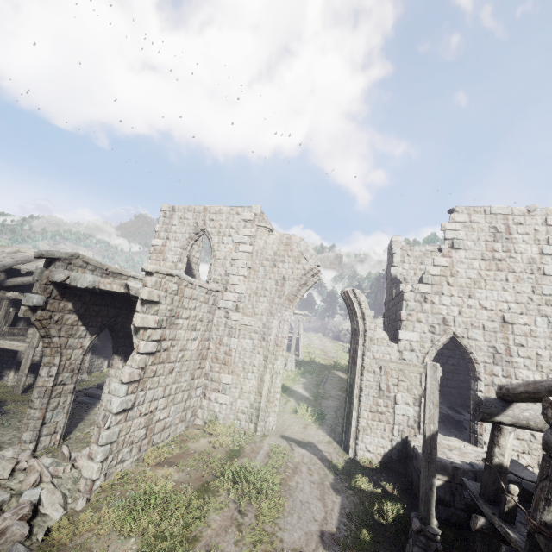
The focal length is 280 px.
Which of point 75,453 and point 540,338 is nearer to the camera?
point 75,453

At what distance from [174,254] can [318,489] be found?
39.9 ft

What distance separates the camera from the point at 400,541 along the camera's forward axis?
722cm

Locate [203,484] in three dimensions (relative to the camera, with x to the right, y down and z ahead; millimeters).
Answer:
(-2257, 6450, 8547)

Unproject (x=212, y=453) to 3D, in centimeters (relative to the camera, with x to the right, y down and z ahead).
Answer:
(-237, 663, 1032)

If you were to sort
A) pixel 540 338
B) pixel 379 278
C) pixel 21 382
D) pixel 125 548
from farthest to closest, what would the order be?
1. pixel 379 278
2. pixel 21 382
3. pixel 540 338
4. pixel 125 548

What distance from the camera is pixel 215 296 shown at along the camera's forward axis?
13.2 metres

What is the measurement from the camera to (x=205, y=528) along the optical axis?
6.84 meters

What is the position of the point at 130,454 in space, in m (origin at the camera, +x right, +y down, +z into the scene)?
(-4.66, 5.74, 8.85)

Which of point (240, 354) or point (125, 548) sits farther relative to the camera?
point (240, 354)

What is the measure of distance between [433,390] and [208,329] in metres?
9.30

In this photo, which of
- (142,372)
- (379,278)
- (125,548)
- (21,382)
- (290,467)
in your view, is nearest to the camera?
(125,548)

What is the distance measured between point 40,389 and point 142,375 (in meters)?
3.50

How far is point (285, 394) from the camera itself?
682 inches

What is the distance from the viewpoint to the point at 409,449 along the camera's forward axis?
32.7 feet

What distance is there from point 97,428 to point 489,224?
53.0 ft

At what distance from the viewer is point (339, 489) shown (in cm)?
890

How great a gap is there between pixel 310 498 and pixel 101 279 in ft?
31.4

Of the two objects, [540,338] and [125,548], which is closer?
[125,548]

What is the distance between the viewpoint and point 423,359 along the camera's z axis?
11273 millimetres

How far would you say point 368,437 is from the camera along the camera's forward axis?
1115 cm

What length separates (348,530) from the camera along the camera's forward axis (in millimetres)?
7336

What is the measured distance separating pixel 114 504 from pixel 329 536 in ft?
18.8
